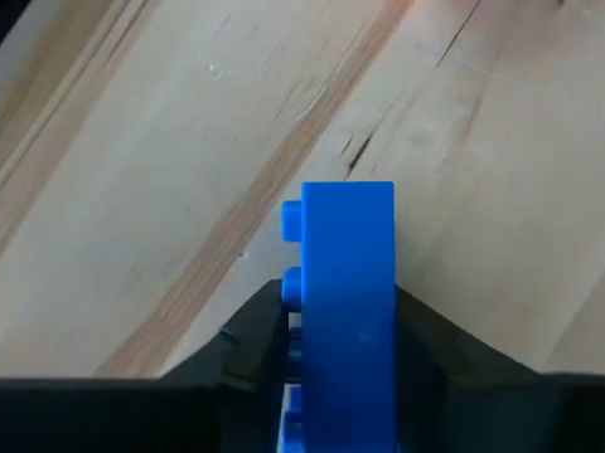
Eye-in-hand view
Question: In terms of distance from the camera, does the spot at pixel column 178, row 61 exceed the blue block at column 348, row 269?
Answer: Yes

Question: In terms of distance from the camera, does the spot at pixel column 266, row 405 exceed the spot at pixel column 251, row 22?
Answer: No

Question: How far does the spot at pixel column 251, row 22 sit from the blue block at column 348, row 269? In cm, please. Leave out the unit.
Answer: 7.9

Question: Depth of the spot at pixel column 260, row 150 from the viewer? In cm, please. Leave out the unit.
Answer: 11.6

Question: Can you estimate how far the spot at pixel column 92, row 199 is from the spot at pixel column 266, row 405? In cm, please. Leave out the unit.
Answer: 8.0

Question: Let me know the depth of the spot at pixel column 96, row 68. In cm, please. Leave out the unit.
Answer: 11.7

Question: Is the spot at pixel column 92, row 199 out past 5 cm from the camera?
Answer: Yes

